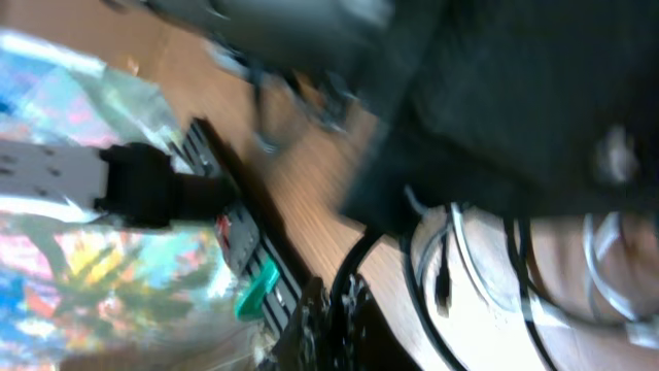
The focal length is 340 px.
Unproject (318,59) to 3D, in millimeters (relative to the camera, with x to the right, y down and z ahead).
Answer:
(-1, -23, 60)

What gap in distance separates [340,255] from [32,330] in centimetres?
126.4

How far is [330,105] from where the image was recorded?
6.7 cm

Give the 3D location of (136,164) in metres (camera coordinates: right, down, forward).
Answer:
(-0.186, -0.019, 0.325)

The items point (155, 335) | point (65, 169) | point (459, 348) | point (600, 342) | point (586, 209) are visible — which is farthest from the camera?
point (155, 335)

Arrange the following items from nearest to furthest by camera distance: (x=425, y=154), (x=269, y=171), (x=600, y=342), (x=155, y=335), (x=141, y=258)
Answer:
(x=425, y=154) < (x=600, y=342) < (x=269, y=171) < (x=141, y=258) < (x=155, y=335)

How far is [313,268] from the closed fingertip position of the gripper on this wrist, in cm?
24.2

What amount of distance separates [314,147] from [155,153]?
6.49 inches

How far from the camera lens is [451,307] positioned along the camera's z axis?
22.7 cm

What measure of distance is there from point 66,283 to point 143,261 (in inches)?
8.50

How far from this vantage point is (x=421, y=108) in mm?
35

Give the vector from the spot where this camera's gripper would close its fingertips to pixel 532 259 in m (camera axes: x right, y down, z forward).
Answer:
(0.123, 0.010, 0.102)

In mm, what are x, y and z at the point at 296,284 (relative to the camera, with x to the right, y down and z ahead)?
(-29, 96, 319)

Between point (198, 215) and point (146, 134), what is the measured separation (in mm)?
656

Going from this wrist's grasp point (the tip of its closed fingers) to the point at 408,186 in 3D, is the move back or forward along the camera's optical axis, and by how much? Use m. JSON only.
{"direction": "back", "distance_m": 0.054}

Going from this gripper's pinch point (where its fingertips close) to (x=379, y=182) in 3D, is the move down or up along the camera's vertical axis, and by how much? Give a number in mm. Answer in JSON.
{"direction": "up", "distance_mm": 35}

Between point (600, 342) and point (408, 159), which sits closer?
point (408, 159)

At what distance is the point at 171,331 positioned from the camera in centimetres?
138.3

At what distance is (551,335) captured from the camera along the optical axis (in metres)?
0.185

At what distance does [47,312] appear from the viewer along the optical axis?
104.3cm

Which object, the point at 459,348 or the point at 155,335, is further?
the point at 155,335

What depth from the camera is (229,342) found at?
1.630 meters

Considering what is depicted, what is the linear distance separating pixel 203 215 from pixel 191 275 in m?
1.010

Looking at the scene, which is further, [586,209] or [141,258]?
[141,258]

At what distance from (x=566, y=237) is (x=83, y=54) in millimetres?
933

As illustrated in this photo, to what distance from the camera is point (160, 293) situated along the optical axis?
4.053ft

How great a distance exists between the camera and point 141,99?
853 millimetres
